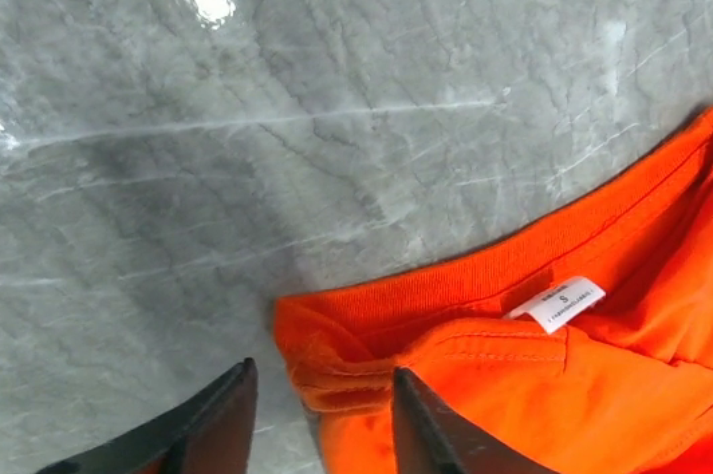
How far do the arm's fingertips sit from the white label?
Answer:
0.086m
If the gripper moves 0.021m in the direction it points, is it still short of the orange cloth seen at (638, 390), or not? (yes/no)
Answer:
Yes
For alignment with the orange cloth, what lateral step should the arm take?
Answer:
Right by 0.130m
